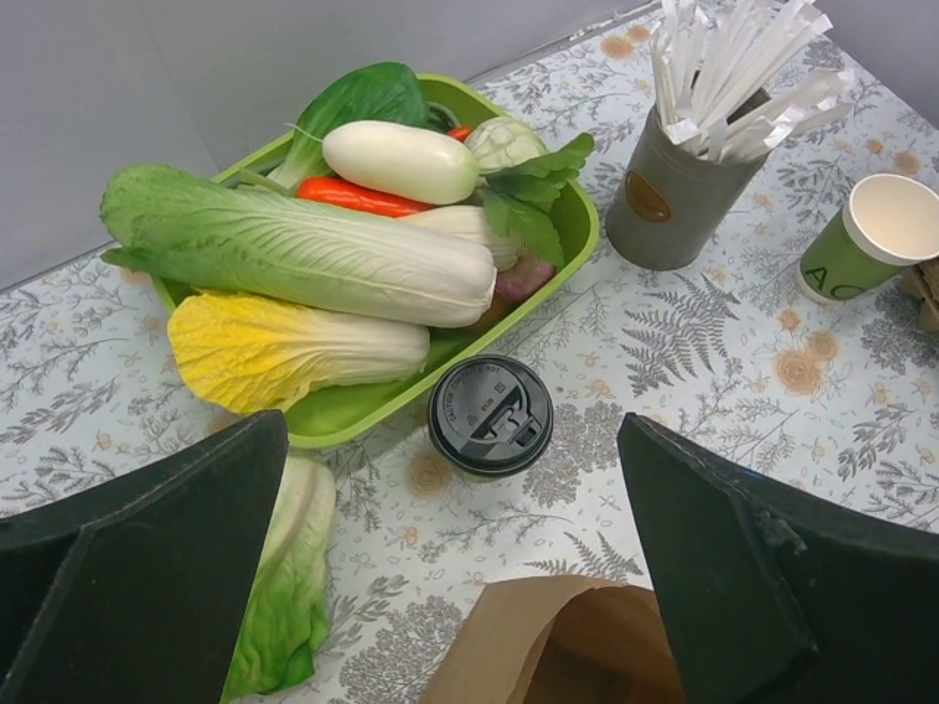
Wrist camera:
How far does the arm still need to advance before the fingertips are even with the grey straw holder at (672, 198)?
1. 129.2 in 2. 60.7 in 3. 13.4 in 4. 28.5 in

3

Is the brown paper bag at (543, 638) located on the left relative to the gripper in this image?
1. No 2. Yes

1

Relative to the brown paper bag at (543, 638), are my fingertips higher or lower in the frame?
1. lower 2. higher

2

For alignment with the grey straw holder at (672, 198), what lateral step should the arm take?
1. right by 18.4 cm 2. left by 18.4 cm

1

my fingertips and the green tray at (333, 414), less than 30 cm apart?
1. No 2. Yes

1

